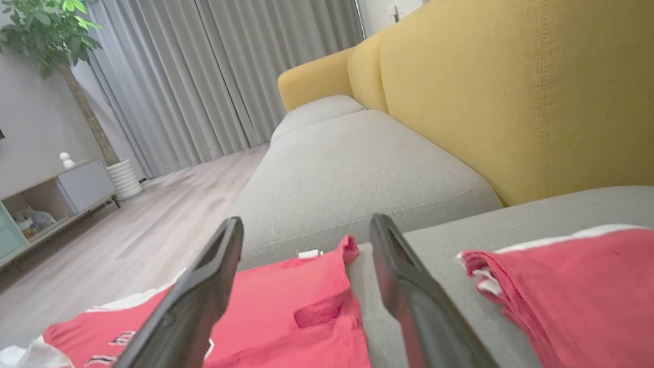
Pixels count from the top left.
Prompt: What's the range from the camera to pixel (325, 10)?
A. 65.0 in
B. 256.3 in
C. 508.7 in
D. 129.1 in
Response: D

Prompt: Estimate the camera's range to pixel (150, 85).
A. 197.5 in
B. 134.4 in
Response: B

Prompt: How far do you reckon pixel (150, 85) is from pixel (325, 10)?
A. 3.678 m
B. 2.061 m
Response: B

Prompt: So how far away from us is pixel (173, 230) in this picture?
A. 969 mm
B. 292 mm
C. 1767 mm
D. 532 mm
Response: C

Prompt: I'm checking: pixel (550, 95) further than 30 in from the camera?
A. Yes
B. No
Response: B

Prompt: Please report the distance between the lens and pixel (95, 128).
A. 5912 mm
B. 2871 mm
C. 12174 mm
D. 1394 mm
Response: B

